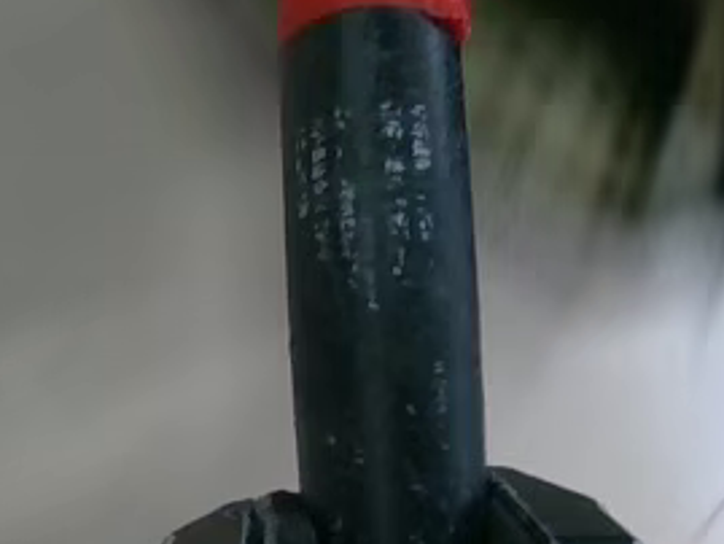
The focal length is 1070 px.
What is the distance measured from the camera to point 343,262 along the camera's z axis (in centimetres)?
8.7

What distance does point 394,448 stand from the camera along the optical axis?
0.083 meters

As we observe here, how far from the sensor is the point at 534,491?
0.275ft

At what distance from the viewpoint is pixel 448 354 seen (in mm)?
86

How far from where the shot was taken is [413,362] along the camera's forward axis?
85 millimetres

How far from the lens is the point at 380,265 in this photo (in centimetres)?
8.7

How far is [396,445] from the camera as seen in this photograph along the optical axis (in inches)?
3.28

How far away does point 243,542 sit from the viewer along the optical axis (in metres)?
0.079

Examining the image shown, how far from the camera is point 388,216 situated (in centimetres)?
8.8
